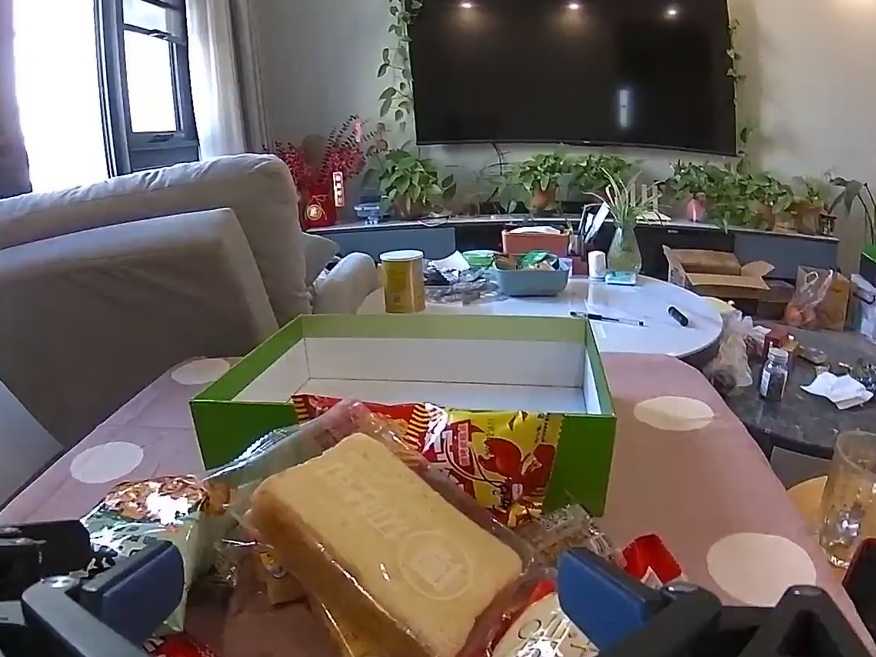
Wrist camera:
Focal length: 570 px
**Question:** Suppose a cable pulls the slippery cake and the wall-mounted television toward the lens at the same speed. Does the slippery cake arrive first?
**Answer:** Yes.

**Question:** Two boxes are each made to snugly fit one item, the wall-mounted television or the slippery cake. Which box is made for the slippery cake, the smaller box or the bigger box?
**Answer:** The smaller box.

